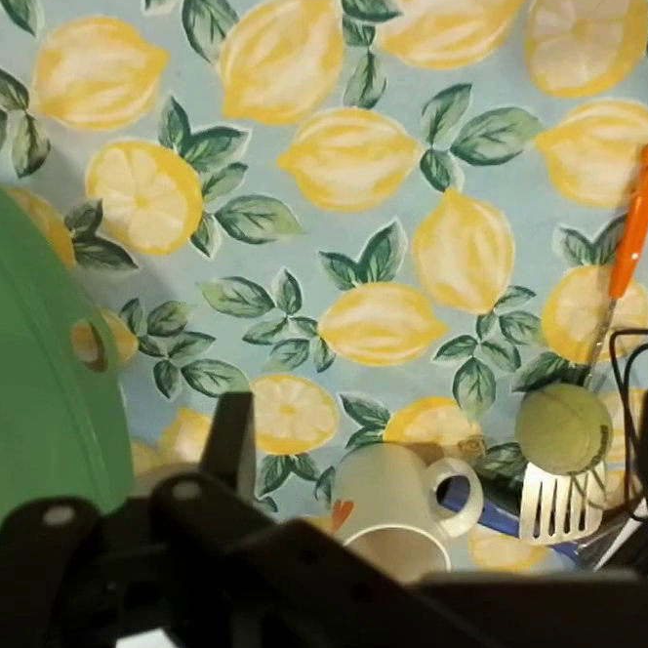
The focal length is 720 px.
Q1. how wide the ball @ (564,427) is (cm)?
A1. Best guess: 6.3 centimeters.

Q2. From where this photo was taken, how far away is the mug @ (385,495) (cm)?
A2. It's 50.5 centimeters away.

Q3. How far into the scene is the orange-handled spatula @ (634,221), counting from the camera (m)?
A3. 0.469 meters or so.

